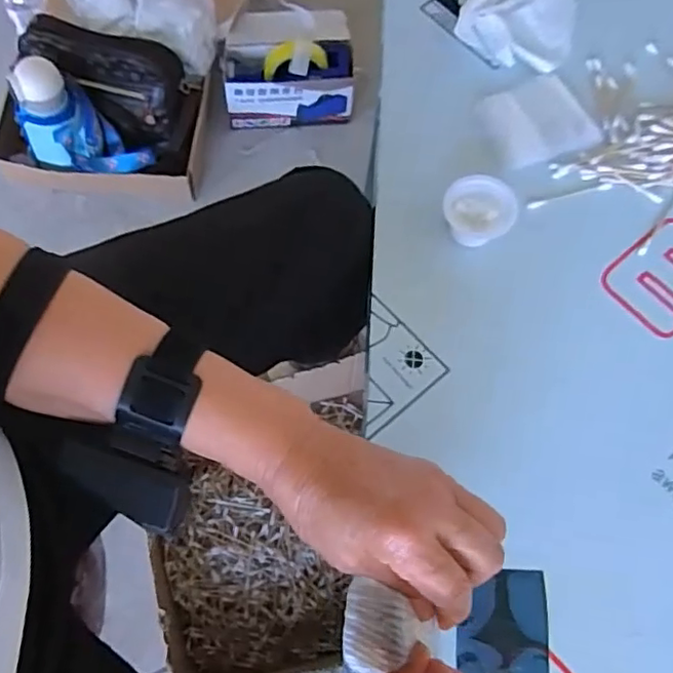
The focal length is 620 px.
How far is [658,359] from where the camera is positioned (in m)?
0.483

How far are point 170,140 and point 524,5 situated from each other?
617 mm

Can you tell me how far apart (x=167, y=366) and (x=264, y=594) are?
53.8cm

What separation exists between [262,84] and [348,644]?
893 mm

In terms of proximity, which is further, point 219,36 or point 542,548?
point 219,36

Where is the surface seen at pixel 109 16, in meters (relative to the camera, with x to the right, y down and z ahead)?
(-0.353, -0.477, 0.975)

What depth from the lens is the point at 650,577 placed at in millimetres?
417

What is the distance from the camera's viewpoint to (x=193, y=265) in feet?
1.641

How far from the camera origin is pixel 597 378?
484 mm

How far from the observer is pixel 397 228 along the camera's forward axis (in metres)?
0.549

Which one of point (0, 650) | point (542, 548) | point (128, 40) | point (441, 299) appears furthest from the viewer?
point (128, 40)

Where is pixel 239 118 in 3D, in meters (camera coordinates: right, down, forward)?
(-0.174, -0.365, 1.102)

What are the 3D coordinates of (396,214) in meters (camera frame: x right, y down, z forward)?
(0.048, -0.099, 0.549)

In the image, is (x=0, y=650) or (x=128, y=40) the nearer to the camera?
(x=0, y=650)

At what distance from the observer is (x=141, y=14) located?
0.976 meters

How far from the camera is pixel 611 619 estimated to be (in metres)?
0.405

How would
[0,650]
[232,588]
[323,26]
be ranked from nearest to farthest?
1. [0,650]
2. [232,588]
3. [323,26]

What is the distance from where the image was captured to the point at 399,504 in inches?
11.37

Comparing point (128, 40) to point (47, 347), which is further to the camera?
point (128, 40)

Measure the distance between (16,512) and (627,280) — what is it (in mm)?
458

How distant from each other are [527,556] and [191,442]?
0.255 meters

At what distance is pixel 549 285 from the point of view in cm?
50.8

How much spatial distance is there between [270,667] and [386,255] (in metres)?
0.534
